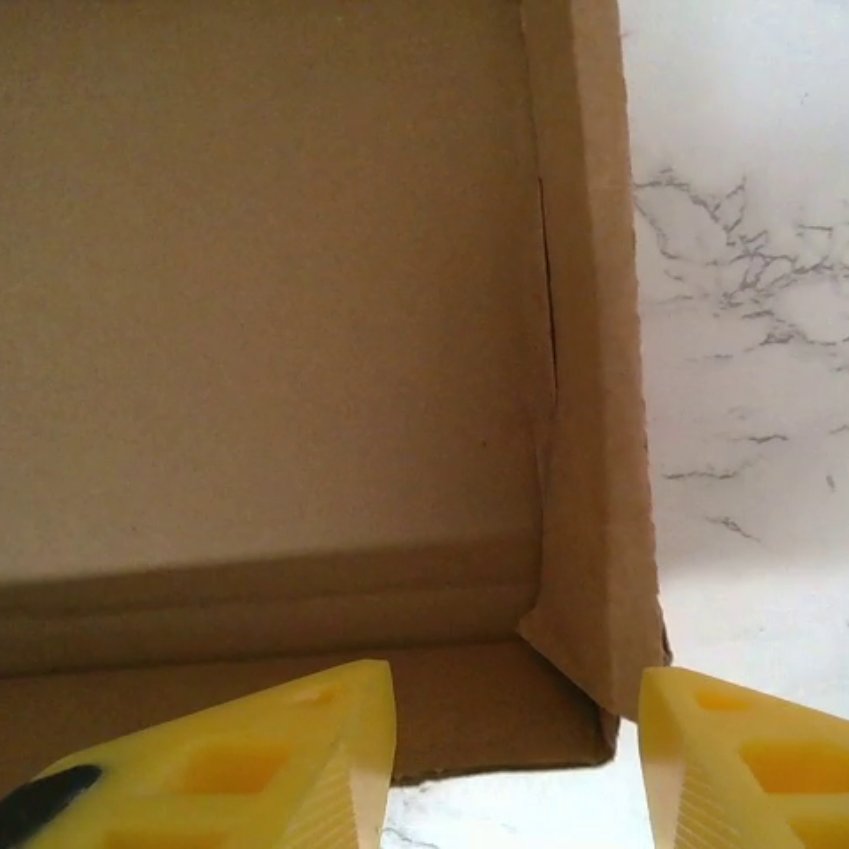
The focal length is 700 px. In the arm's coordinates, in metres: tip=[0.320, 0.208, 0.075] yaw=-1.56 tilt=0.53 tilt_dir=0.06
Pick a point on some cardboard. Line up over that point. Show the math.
Cardboard: at (296, 352)
Spot straight below the gripper: (527, 625)
Gap right in the picture ≈ -0.053 m
Gap up in the picture ≈ 0.060 m
Picture right, in the arm's axes = (cos(yaw), sin(yaw)) = (cos(-1.56), sin(-1.56)) = (0.011, -1.000)
Picture up, in the arm's axes = (-sin(yaw), cos(yaw)) = (1.000, 0.011)
Move = gap right × picture right + gap up × picture up = -0.053 × (0.011, -1.000) + 0.060 × (1.000, 0.011) = (0.059, 0.054) m
Goal = tip + move = (0.320, 0.208) + (0.059, 0.054) = (0.379, 0.262) m
Length of the move = √(0.059² + 0.054²) = 0.080 m
Lined up before the move (within 0.02 m)? 0.080 ≥ 0.02, so no
